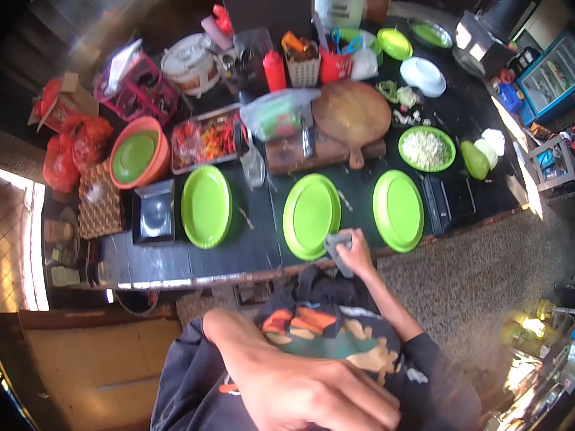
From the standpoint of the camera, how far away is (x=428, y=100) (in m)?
0.65

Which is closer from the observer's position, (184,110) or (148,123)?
(148,123)

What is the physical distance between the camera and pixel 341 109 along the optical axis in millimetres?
628

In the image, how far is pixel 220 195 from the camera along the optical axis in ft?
2.02

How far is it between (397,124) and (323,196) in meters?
0.38

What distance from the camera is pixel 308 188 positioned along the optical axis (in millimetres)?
626

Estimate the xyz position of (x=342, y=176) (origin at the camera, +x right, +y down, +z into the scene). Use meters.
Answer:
(0.168, -0.118, 0.654)

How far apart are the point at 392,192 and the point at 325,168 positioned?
0.705 feet

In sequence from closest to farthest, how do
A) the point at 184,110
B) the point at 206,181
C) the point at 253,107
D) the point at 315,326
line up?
the point at 315,326, the point at 253,107, the point at 206,181, the point at 184,110

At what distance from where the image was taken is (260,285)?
4.394ft

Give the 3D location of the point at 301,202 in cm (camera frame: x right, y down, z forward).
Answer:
(3.9, -3.8, 62.5)

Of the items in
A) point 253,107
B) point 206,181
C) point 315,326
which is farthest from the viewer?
point 206,181

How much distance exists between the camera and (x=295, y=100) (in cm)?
60.2

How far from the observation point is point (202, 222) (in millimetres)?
618

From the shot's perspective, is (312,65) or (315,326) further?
(312,65)

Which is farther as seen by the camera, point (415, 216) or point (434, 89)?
point (434, 89)

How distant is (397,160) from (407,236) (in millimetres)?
248

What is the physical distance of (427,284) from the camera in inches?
51.27

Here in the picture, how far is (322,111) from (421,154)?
0.35 m

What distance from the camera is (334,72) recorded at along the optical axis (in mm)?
620

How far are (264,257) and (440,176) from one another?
60.2 centimetres

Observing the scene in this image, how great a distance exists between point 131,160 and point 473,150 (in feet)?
3.83

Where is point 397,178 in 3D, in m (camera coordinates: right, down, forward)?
(0.331, -0.113, 0.598)
